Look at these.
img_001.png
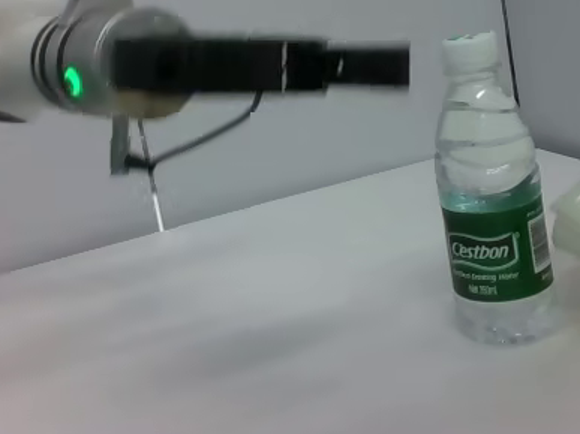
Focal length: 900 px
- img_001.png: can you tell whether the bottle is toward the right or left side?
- right
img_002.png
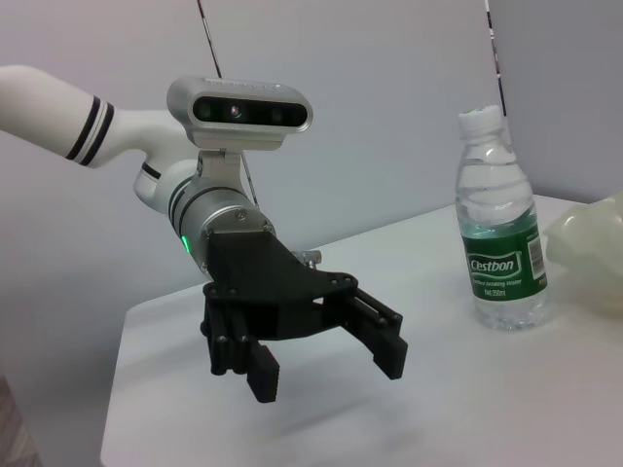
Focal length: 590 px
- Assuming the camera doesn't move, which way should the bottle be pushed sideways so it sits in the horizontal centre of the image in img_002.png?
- left
